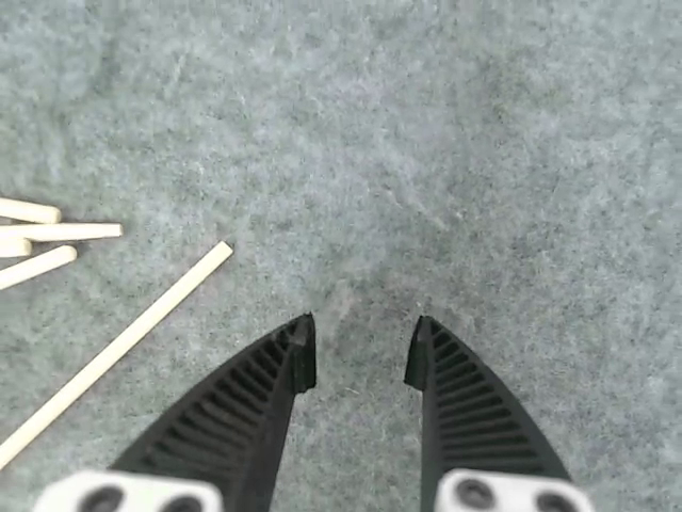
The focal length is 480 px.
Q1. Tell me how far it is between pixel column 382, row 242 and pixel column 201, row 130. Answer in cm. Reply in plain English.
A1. The straight-line distance between pixel column 382, row 242 and pixel column 201, row 130 is 7.5 cm.

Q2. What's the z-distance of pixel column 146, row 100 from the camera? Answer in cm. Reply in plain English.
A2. Pixel column 146, row 100 appears at a camera distance of 16.9 cm.

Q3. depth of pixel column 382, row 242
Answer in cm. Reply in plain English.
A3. From the lens, pixel column 382, row 242 is about 17.2 cm away.

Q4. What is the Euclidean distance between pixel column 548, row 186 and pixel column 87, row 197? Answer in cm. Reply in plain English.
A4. From pixel column 548, row 186 to pixel column 87, row 197 it is 16.5 cm.

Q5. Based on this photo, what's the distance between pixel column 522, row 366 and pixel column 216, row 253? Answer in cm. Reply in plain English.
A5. Straight-line distance, pixel column 522, row 366 to pixel column 216, row 253: 11.5 cm.

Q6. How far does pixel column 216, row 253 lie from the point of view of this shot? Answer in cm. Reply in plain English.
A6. The range from the camera to pixel column 216, row 253 is 16.4 cm.

